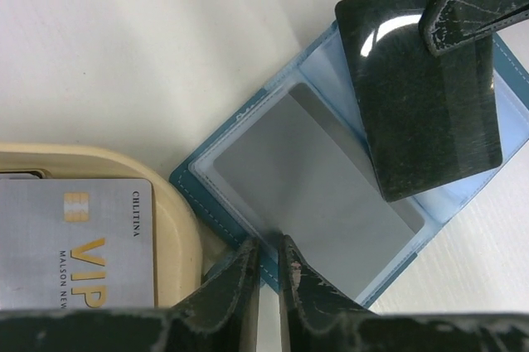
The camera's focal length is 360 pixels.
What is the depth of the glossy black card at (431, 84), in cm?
13.3
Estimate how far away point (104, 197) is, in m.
0.133
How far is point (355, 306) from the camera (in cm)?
7.8
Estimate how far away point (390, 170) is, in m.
0.149
